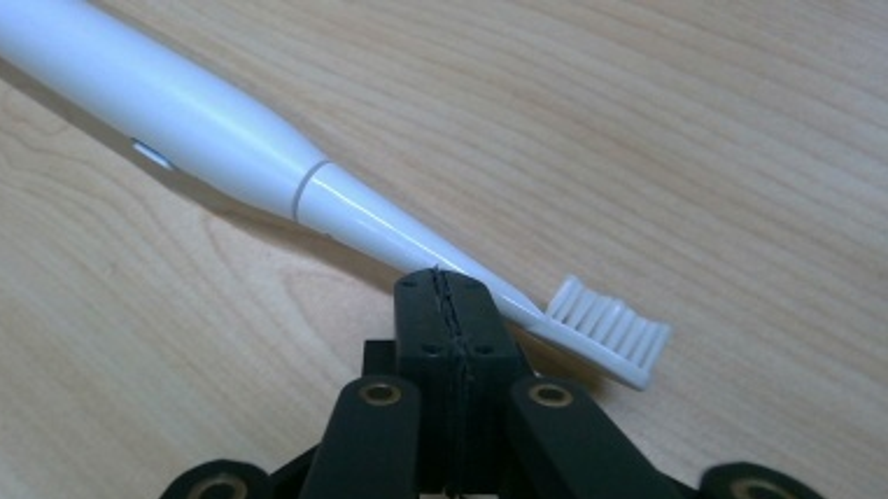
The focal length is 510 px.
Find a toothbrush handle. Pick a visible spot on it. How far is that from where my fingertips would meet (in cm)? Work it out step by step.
Where the fingertips would meet: at (433, 309), depth ≈ 11.2 cm
Toothbrush handle: at (203, 129), depth ≈ 11.8 cm
Ahead = object depth - fingertip depth = 11.8 - 11.2 = 0.6 cm
Right of the fingertips ≈ -5.3 cm
Down from the fingertips ≈ -4.2 cm
Distance = √(ahead² + right² + down²) = √(0.6² + (-5.3)² + (-4.2)²) = 6.8 cm
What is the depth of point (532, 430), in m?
0.063
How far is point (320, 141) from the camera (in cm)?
13.6
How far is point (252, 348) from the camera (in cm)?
11.8
